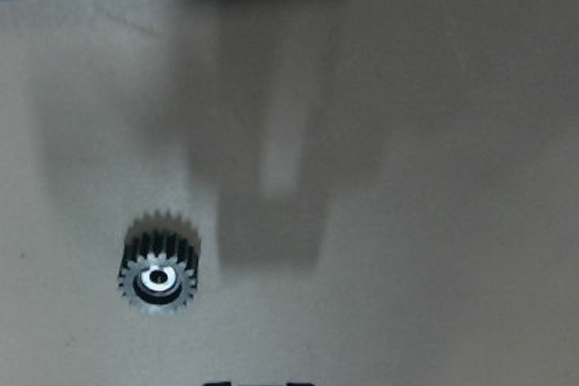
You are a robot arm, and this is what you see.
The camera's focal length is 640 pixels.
Width across the small toothed metal gear near (159, 260), please. I need it in mm.
Answer: approx. 20mm
How far does the camera sit from the small toothed metal gear near (159, 260)? I need it in mm.
Answer: approx. 168mm
